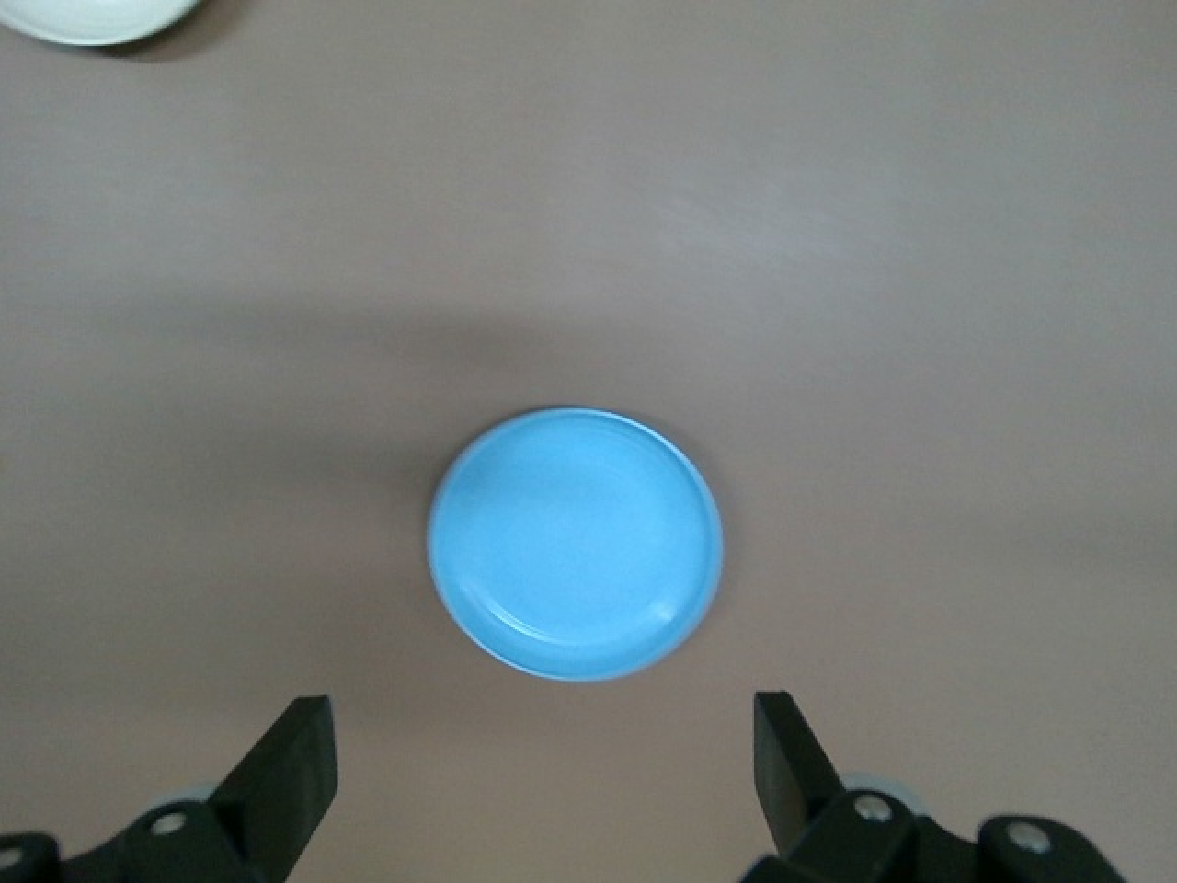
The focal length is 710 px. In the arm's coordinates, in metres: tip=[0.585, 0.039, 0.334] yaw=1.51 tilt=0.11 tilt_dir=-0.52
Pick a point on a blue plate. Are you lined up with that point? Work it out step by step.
Blue plate: at (574, 543)
Spot straight below the gripper: (595, 429)
Error right in the picture ≈ -0.016 m
Error up in the picture ≈ -0.083 m
Picture right, in the arm's axes = (cos(yaw), sin(yaw)) = (cos(1.51), sin(1.51)) = (0.061, 0.998)
Picture up, in the arm's axes = (-sin(yaw), cos(yaw)) = (-0.998, 0.061)
Move = error right × picture right + error up × picture up = -0.016 × (0.061, 0.998) + (-0.083) × (-0.998, 0.061) = (0.082, -0.021) m
Goal = tip + move = (0.585, 0.039) + (0.082, -0.021) = (0.667, 0.018) m
Length of the move = √(0.082² + (-0.021)²) = 0.085 m
Lined up (within 0.02 m)? 0.085 ≥ 0.02, so no
